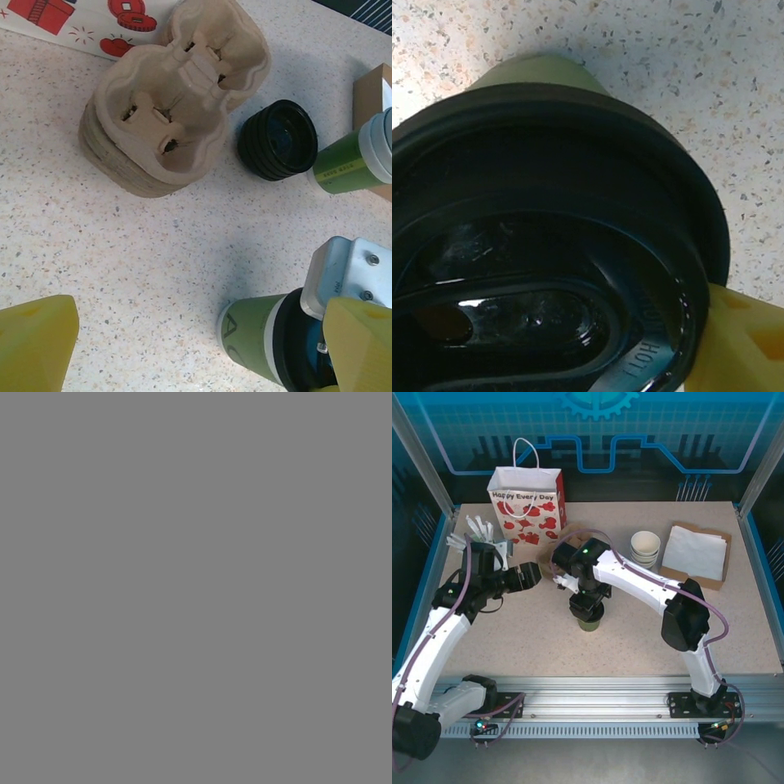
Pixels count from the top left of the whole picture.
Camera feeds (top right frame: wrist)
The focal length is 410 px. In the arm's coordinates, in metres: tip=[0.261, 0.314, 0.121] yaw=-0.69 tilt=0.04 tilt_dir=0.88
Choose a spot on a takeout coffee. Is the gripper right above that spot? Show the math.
Takeout coffee: at (541, 213)
Spot straight below the gripper: (536, 306)
Offset right in the picture ≈ 0.001 m
Offset up in the picture ≈ 0.030 m
Picture right, in the arm's axes = (cos(yaw), sin(yaw)) = (cos(-0.69), sin(-0.69)) = (0.771, -0.637)
Picture up, in the arm's axes = (-sin(yaw), cos(yaw)) = (0.637, 0.771)
Move = offset right × picture right + offset up × picture up = 0.001 × (0.771, -0.637) + 0.030 × (0.637, 0.771) = (0.020, 0.022) m
Target = tip + move = (0.261, 0.314) + (0.020, 0.022) = (0.281, 0.336) m
Length of the move = √(0.020² + 0.022²) = 0.030 m
Lined up (within 0.02 m)? 0.030 ≥ 0.02, so no
